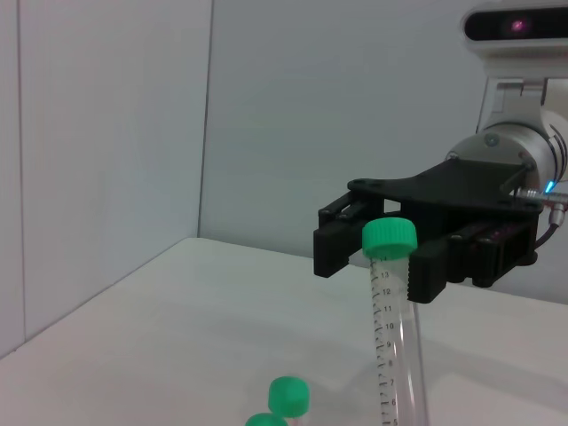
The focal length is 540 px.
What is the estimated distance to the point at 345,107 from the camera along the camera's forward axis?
2.385ft

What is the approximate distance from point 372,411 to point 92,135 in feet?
1.185

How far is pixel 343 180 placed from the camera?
754 millimetres

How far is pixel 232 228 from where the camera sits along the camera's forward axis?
0.817 meters

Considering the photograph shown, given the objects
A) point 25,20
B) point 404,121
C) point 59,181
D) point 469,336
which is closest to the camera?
point 25,20

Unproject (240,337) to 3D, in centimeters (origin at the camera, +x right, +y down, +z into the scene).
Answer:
(-3.8, 12.4, 54.7)

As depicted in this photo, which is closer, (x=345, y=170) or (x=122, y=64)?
(x=122, y=64)

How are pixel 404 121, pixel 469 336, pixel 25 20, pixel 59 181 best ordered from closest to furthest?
pixel 25 20, pixel 59 181, pixel 469 336, pixel 404 121

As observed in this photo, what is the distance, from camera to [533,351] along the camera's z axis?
1.937ft

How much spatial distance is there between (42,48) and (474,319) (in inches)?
21.34

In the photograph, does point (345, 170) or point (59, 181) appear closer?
point (59, 181)

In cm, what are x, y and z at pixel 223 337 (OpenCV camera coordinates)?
(-5.5, 12.3, 54.3)

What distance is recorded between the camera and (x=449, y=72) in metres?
0.684

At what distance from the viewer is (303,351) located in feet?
1.751

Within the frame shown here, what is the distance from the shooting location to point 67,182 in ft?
1.662

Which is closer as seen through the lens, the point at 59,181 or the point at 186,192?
the point at 59,181

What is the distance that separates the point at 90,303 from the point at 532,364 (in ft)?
1.530

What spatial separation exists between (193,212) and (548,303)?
50.7 centimetres

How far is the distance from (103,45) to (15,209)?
17.8cm

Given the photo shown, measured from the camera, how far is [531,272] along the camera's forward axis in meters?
0.735

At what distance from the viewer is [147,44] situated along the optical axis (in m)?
0.592

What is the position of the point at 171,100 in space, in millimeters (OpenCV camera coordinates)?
(-132, -142, 670)

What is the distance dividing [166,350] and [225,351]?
2.18 inches
